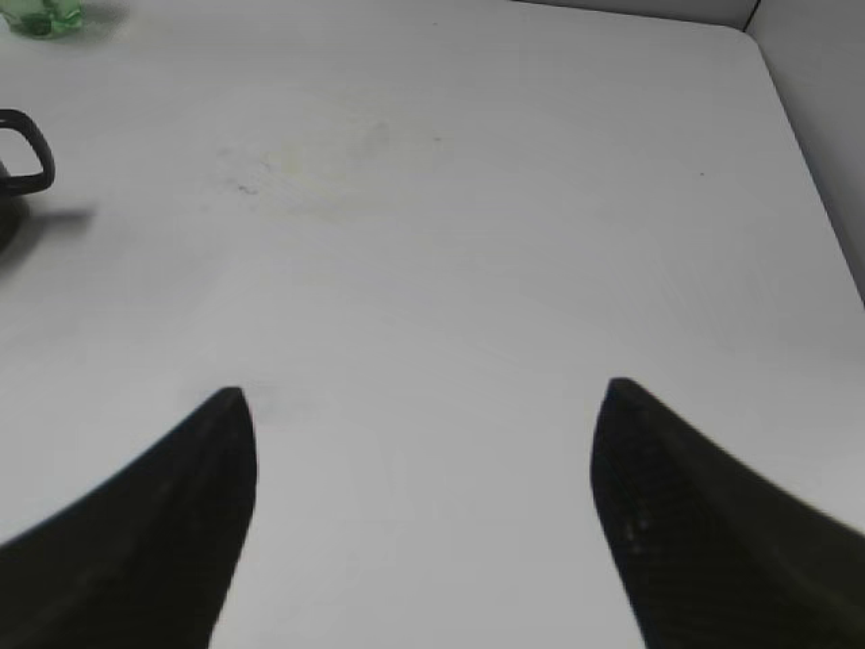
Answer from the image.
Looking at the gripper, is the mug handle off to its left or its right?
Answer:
Left
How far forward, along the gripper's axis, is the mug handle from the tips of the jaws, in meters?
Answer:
0.279 m
